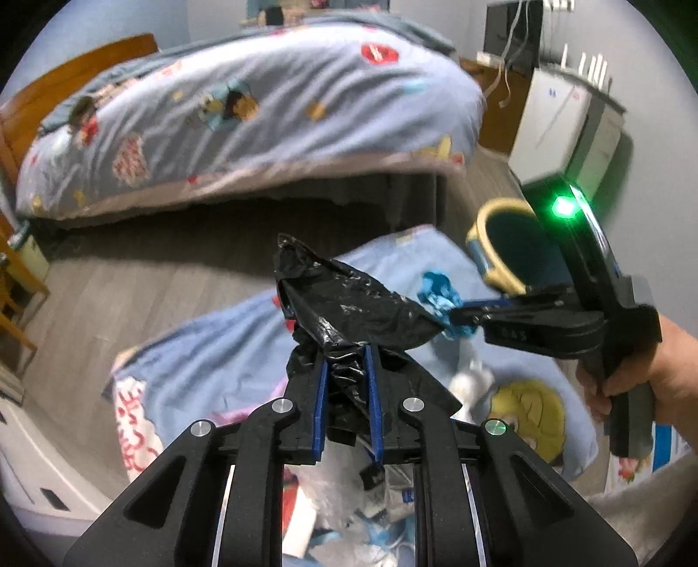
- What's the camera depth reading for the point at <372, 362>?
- 4.2 in
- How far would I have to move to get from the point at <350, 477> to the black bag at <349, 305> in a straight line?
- 5.2 in
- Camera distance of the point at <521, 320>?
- 5.2 in
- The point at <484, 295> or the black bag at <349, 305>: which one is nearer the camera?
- the black bag at <349, 305>
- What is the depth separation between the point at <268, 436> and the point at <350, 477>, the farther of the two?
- 4.0 in
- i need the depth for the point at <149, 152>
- 18.2 in
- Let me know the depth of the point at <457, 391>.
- 8.7 in
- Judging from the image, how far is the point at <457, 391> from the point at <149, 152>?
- 30.5 in
